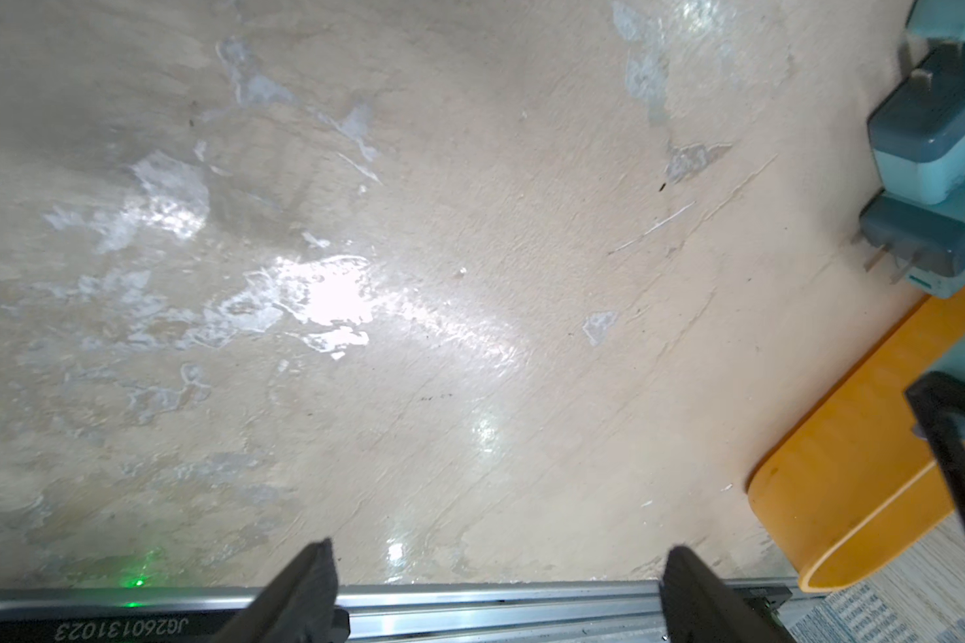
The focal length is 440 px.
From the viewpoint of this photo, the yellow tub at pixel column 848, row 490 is 29 cm away.
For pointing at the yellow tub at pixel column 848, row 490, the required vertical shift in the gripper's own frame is down.
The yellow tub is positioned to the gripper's right.
